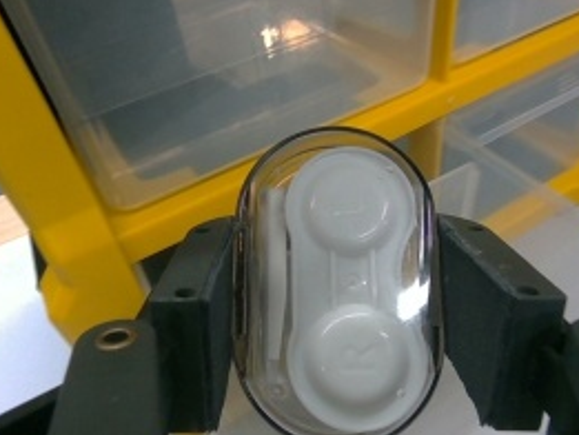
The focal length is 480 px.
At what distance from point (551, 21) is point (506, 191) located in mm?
86

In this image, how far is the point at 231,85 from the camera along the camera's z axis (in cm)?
13.1

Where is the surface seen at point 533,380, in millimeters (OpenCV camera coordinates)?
(35, 24, 69)

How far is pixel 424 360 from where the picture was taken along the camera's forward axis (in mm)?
83

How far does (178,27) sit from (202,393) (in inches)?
3.32

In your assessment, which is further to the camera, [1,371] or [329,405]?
[1,371]

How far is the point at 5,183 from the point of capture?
10.3 cm

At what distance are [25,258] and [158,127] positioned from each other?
212 millimetres

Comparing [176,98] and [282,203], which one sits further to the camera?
[176,98]

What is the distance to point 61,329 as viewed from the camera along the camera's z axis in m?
0.127

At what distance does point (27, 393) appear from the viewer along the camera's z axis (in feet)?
0.739

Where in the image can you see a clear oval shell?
[336, 287]

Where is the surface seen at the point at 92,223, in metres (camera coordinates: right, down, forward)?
(-0.048, 0.001, 0.117)

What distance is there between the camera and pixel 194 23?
116 mm

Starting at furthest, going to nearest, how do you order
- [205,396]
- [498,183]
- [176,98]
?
[498,183]
[176,98]
[205,396]

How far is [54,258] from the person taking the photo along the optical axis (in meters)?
0.116

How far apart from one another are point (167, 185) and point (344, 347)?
77mm

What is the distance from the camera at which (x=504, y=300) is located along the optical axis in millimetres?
68
